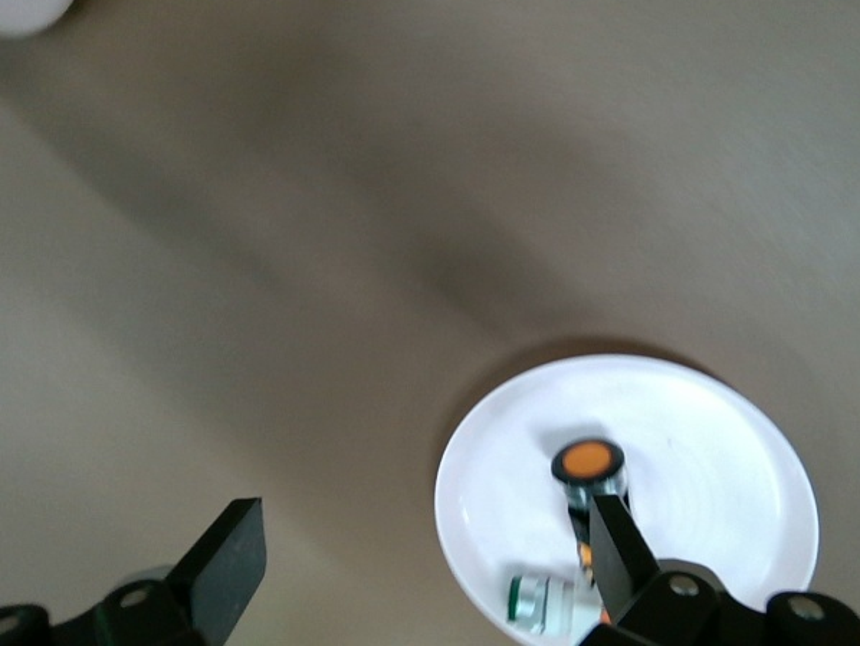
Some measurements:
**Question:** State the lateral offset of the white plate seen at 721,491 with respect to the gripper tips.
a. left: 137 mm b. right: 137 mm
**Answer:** b

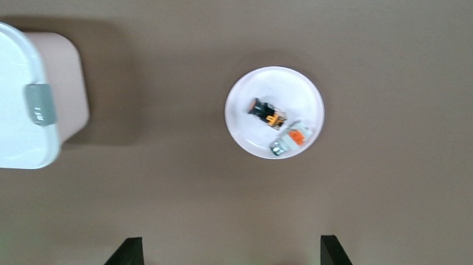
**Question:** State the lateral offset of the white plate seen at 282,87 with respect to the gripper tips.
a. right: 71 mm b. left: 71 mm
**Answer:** a

